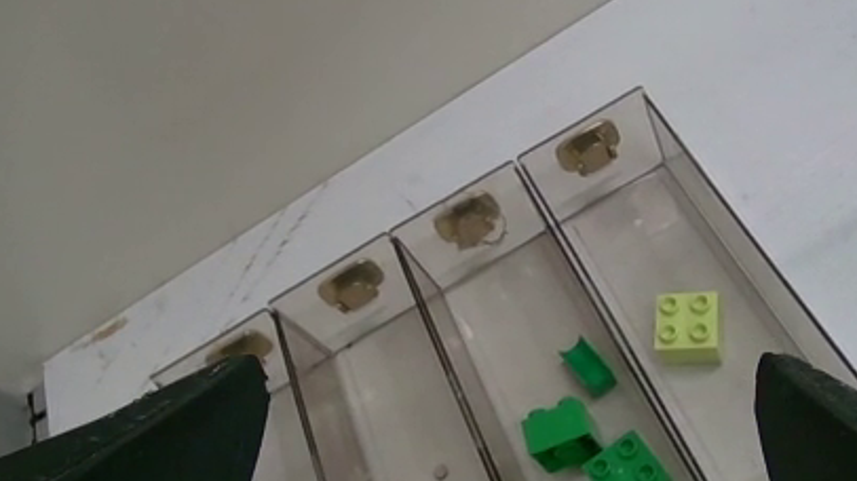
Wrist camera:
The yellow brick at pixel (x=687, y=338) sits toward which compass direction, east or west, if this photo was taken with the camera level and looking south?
west

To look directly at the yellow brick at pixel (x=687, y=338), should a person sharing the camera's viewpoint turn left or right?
right

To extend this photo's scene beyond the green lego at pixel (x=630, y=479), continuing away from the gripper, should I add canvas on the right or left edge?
right

